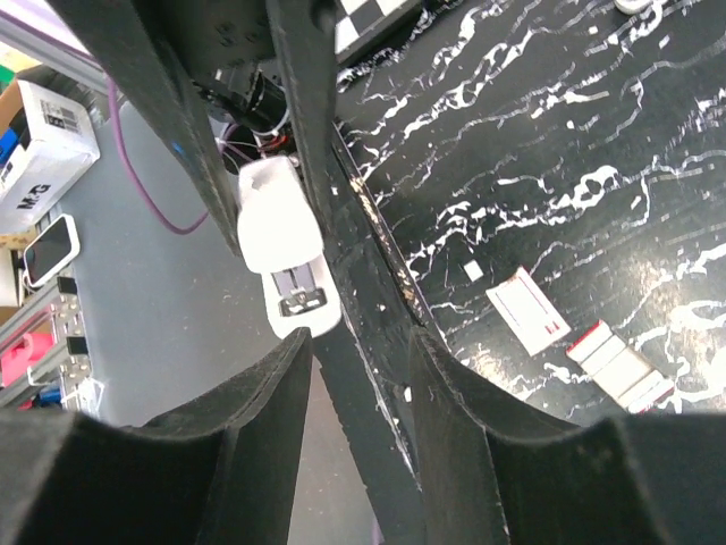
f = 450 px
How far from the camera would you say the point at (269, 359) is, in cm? That's 11.0 centimeters.
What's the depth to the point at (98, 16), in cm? Approximately 11.2 centimeters.
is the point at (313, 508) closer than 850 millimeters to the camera Yes
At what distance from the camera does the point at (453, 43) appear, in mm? 467 millimeters, roughly.
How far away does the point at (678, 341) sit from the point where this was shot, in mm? The point at (678, 341) sits about 338 millimeters away.
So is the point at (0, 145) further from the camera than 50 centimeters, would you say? Yes
